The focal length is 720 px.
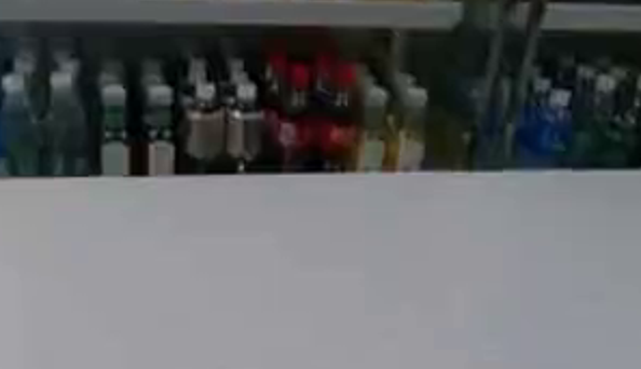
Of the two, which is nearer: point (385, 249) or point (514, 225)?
point (385, 249)

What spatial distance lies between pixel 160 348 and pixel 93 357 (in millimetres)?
25

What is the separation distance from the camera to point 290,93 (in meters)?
1.188

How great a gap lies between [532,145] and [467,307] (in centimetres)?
107.9

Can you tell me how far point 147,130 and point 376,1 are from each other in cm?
41.0

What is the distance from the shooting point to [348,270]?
322mm

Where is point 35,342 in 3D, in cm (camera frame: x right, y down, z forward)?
(-10.6, 5.8, 25.0)

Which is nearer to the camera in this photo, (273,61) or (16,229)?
(16,229)

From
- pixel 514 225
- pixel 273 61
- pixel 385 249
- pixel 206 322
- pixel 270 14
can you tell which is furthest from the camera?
pixel 273 61

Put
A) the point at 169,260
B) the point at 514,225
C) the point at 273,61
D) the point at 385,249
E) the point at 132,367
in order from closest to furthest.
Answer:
the point at 132,367, the point at 169,260, the point at 385,249, the point at 514,225, the point at 273,61

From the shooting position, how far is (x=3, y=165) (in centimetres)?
110.8

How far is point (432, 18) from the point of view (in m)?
1.185

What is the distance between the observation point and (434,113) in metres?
1.299

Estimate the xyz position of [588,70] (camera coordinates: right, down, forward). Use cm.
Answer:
(46.6, -19.7, 136.4)

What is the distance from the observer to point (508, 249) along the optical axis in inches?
14.10

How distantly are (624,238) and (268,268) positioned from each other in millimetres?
189

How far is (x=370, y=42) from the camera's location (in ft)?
4.571

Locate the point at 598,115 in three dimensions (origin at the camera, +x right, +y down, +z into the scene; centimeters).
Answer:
(47.9, -11.5, 133.7)

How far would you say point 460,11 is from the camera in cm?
119.1

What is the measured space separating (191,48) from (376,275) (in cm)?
107.8

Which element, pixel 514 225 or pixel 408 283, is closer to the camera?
pixel 408 283

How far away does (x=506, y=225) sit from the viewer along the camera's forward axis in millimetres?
379

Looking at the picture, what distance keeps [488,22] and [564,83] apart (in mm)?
322
